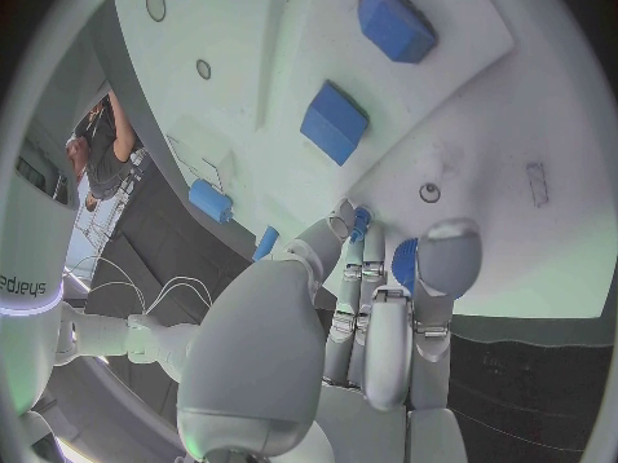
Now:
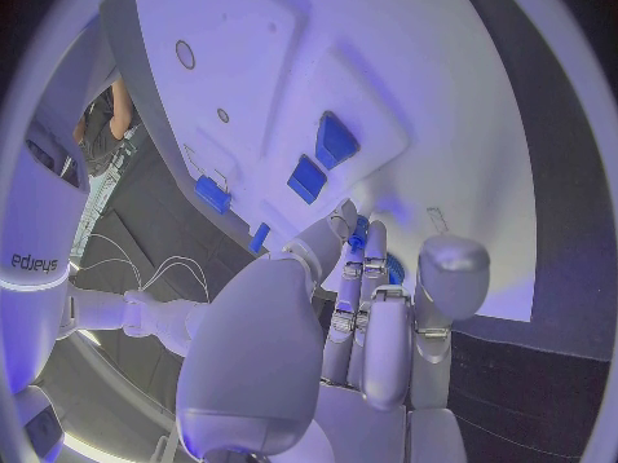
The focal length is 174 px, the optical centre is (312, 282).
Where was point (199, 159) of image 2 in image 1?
[187, 152]
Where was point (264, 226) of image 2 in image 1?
[271, 231]
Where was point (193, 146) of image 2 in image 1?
[177, 136]
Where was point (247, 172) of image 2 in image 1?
[244, 158]
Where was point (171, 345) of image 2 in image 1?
[173, 373]
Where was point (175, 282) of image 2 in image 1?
[187, 306]
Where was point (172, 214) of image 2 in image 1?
[180, 234]
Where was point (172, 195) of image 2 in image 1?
[179, 216]
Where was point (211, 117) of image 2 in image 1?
[191, 80]
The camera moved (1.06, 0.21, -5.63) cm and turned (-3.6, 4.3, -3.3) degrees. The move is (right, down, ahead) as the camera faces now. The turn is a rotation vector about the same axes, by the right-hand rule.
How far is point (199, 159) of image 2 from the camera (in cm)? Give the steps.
Match in image 1: (187, 152)
Lens distortion: too large to triangulate
Depth ~ 17.2 cm
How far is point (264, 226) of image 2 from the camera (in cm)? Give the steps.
Match in image 1: (271, 231)
Lens distortion: too large to triangulate
Depth ~ 24.9 cm
